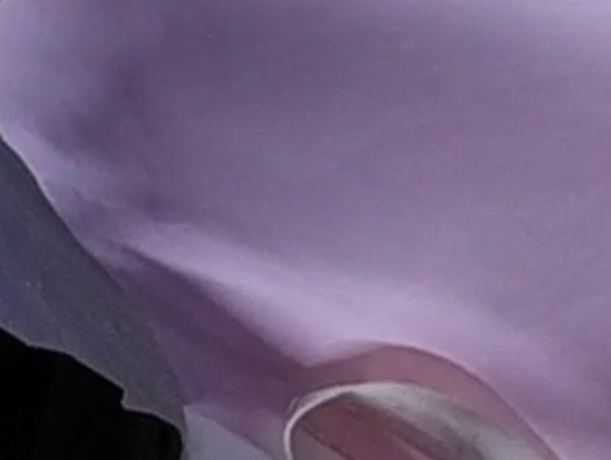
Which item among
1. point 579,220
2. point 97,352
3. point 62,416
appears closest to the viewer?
point 579,220

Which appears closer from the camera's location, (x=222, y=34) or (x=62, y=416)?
(x=222, y=34)

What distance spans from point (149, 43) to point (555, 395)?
0.065 m

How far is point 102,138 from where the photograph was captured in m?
0.121

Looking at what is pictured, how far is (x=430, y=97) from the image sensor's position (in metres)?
0.076

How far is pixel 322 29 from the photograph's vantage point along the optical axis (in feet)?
0.255

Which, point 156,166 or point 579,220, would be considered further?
point 156,166

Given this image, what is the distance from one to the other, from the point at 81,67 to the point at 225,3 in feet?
0.122

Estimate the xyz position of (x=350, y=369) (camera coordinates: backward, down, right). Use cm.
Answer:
(-11.8, 2.1, 0.6)

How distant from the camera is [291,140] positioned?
93 millimetres

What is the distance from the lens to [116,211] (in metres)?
0.134

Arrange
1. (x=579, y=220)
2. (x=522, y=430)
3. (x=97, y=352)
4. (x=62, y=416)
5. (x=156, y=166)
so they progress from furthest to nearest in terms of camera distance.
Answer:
(x=97, y=352) > (x=62, y=416) > (x=156, y=166) > (x=522, y=430) > (x=579, y=220)

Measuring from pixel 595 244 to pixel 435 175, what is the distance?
0.060ft

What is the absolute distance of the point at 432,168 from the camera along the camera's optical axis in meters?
0.082

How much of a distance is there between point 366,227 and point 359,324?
0.066 feet

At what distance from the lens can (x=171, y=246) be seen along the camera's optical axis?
0.130 meters

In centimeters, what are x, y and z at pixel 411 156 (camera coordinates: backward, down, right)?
(-8.3, -0.8, 1.1)

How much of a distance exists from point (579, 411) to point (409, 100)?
0.040m

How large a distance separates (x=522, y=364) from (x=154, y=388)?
0.247 meters

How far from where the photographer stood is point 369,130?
0.084 meters

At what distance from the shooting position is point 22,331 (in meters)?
0.442

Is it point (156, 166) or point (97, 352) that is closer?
point (156, 166)

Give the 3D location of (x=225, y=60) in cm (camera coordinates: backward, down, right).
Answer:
(-9.0, -1.9, -0.9)
